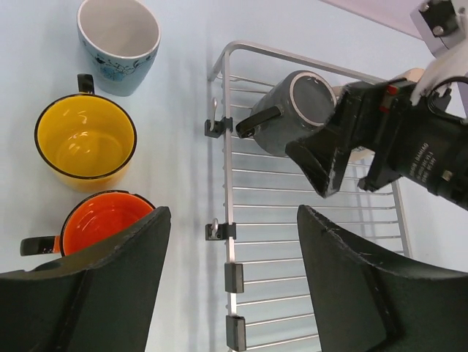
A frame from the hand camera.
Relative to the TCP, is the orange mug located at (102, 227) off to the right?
no

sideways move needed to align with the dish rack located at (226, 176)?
0.9 centimetres to the left

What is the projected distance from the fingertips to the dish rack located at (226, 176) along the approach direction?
13.9 centimetres

